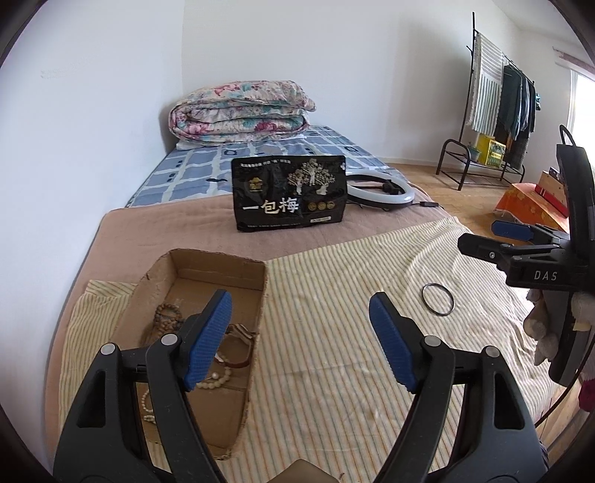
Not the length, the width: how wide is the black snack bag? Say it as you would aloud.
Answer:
fifteen centimetres
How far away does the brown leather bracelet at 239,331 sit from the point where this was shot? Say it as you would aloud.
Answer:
twenty-six centimetres
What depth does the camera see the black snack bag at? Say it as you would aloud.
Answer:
forty-five centimetres
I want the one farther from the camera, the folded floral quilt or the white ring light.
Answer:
the folded floral quilt
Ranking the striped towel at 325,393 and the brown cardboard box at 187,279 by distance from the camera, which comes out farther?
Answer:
the brown cardboard box
